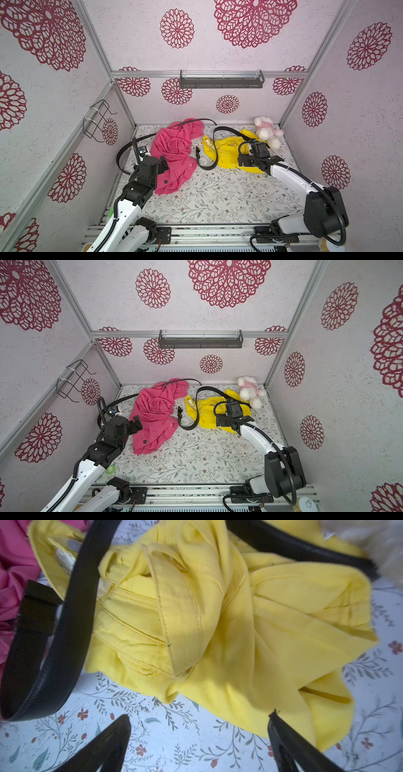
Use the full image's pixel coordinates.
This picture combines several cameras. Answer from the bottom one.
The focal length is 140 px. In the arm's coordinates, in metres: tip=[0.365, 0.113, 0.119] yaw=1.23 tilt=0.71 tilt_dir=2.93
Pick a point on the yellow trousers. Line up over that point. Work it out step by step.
Yellow trousers: at (196, 618)
Where the gripper would land: (207, 705)
Error right in the image ≈ -0.007 m
Error up in the image ≈ 0.078 m
Image right, in the arm's axes = (cos(yaw), sin(yaw)) = (cos(1.23), sin(1.23)) = (0.334, 0.942)
Image up, in the arm's axes = (-sin(yaw), cos(yaw)) = (-0.942, 0.334)
Move = error right · image right + error up · image up = -0.007 · (0.334, 0.942) + 0.078 · (-0.942, 0.334) = (-0.076, 0.019) m
Target = tip + move = (0.365, 0.113) + (-0.076, 0.019) = (0.289, 0.132) m
Distance to move = √((-0.076)² + 0.019²) = 0.078 m
Lined up before the move (within 0.02 m)? 0.078 ≥ 0.02, so no
